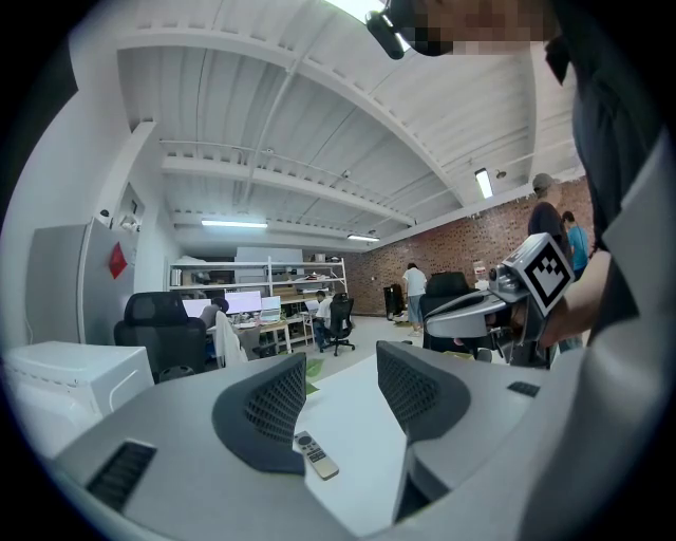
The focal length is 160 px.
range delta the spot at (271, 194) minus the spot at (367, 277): -10.2 feet
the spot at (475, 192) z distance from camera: 9.1 feet
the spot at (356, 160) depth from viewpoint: 6.8 feet
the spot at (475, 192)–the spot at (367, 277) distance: 13.6 feet
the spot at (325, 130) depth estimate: 5.1 feet
